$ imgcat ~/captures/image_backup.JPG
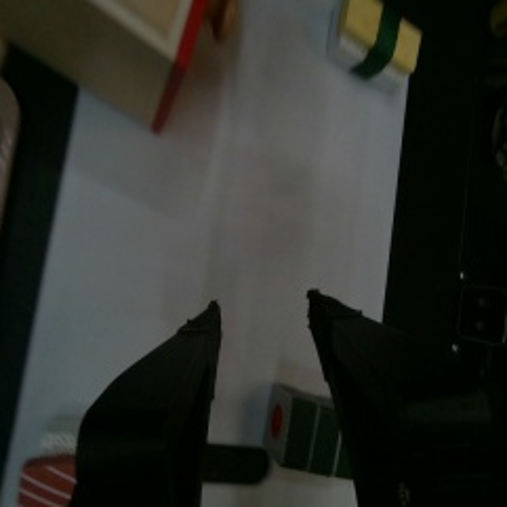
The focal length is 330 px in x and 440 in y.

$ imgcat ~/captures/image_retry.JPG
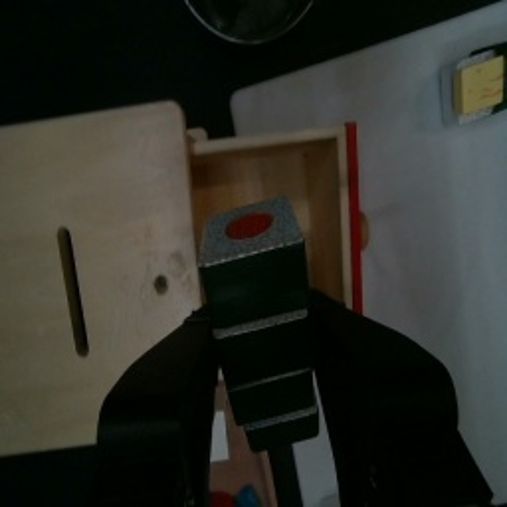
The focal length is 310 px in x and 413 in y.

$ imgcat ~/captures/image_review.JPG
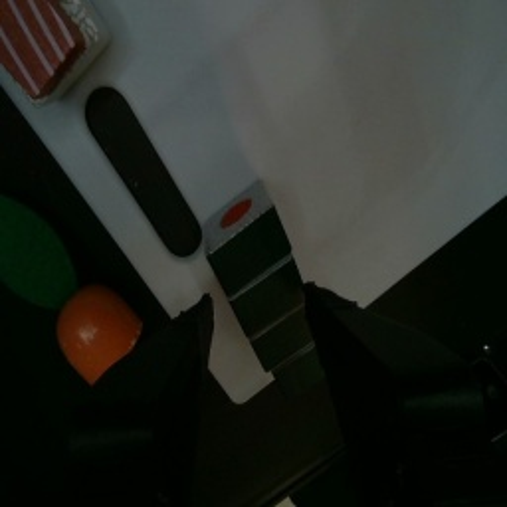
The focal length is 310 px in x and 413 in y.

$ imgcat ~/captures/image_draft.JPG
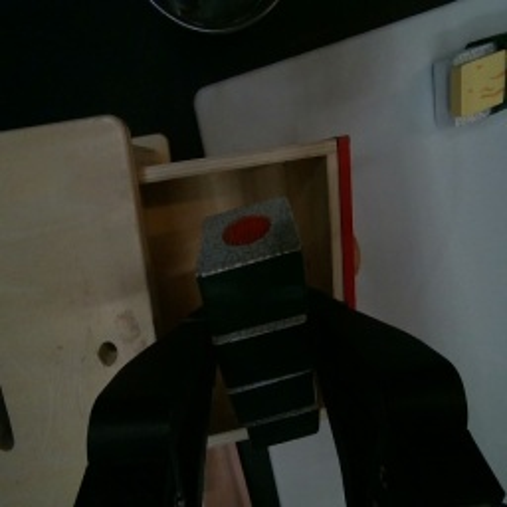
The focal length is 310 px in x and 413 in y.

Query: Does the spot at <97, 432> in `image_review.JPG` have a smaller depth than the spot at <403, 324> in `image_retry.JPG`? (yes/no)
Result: Yes
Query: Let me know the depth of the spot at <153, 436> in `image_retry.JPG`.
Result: 69 mm
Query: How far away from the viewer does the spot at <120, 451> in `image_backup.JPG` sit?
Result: 69 mm
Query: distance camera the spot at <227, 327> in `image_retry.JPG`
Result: 103 mm
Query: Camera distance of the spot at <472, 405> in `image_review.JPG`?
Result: 72 mm
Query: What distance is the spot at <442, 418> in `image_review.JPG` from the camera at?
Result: 72 mm
